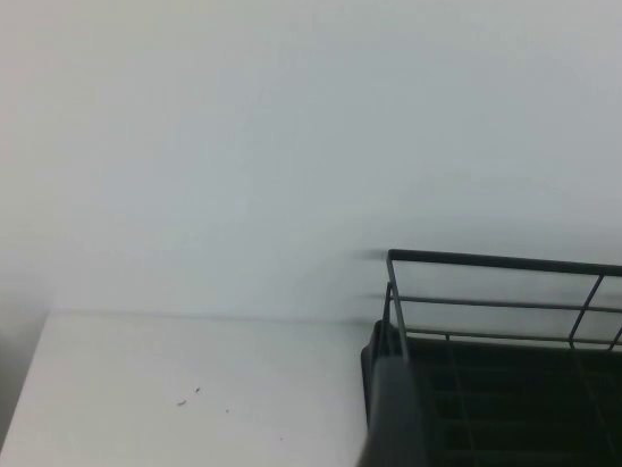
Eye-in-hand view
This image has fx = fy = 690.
the rack at pixel [512, 381] camera range: 65.7 cm.
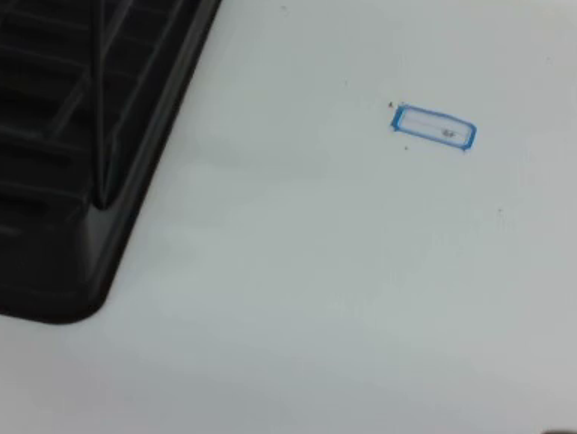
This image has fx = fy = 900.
the spot at pixel [180, 181] camera range: 33.6 cm.
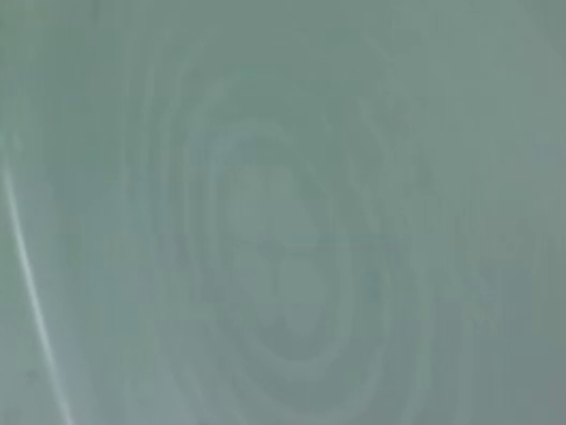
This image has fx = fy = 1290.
the spot at pixel [31, 106] camera range: 22.2 cm.
